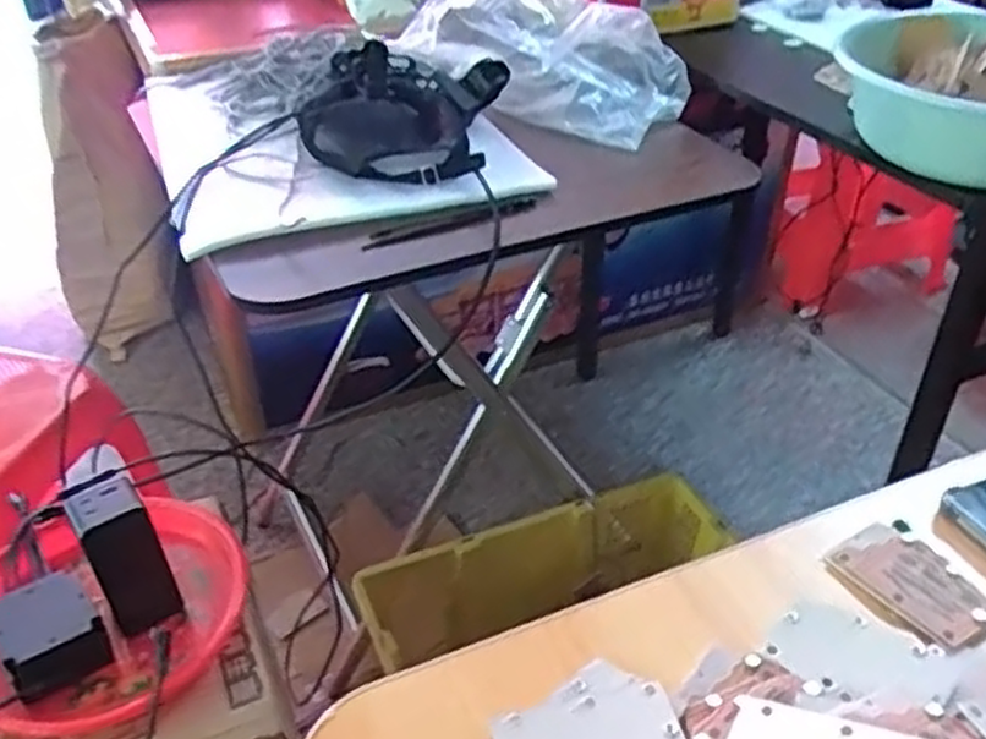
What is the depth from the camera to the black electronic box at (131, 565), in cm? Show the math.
Edges: (90, 481), (157, 626)
Actual size across the view ≈ 13.4 cm
Size in the image = √((157 - 90)² + (626 - 481)²) = 160 px
Focal length ≈ 910 px
Depth = focal length · actual size / size in the image = 910 · 13.4 / 160 = 76.2 cm
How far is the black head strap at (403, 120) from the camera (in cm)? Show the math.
Edges: (303, 104), (491, 103)
Actual size across the view ≈ 21.5 cm
Size in the image = √((491 - 303)² + (104 - 103)²) = 188 px
Depth = focal length · actual size / size in the image = 910 · 21.5 / 188 = 104.1 cm
